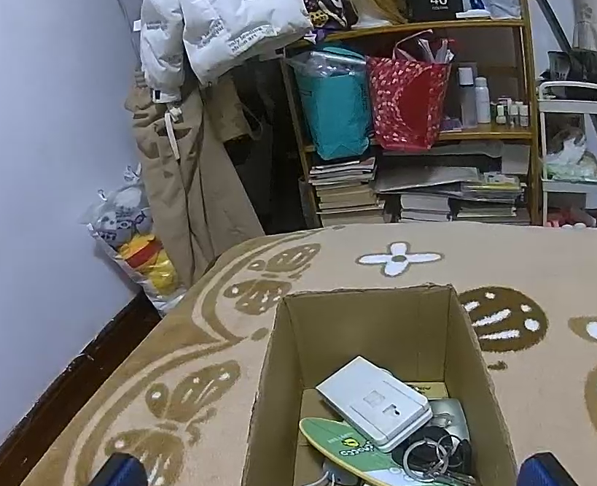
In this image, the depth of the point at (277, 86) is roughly 134.5 cm.
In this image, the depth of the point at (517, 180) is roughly 121.6 cm.
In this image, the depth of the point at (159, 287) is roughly 133.5 cm.
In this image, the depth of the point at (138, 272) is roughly 130.1 cm.
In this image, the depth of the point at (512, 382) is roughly 36.4 cm.
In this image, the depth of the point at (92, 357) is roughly 125.0 cm.
